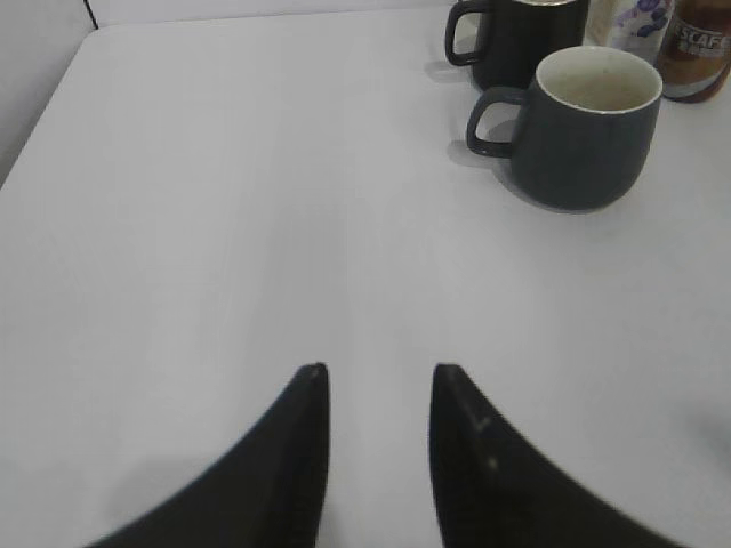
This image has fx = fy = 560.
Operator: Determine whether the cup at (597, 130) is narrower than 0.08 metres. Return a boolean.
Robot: False
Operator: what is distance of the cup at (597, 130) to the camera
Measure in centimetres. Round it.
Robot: ~35 centimetres
